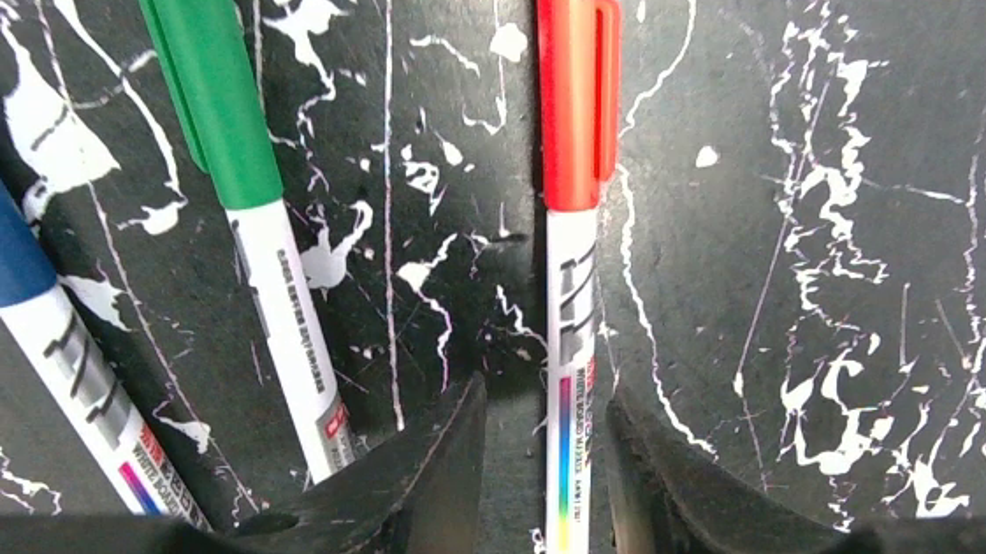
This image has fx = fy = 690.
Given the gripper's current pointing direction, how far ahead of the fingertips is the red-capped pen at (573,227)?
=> Roughly 0.017 meters.
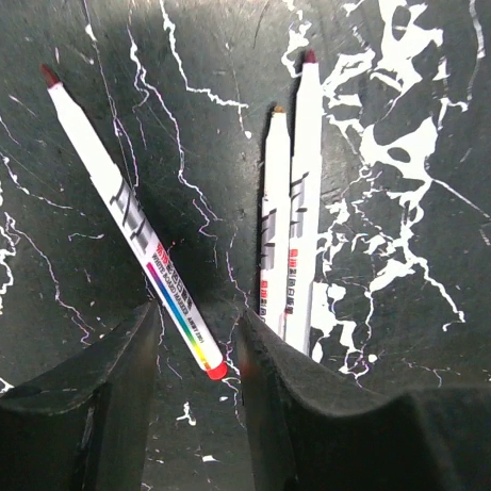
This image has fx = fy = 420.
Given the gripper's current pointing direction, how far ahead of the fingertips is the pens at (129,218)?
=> Roughly 0.021 meters.
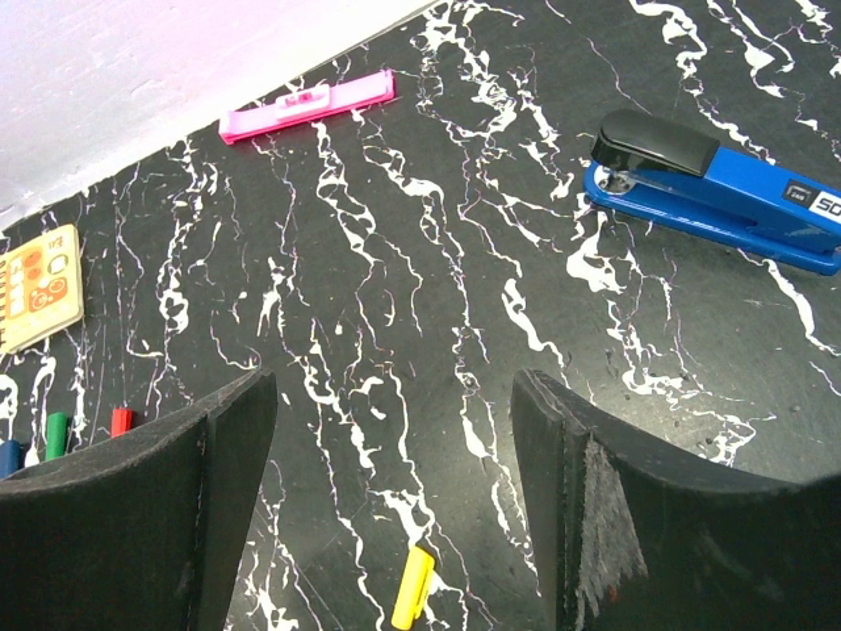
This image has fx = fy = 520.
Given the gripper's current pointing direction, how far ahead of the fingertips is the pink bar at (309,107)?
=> Roughly 0.334 meters.
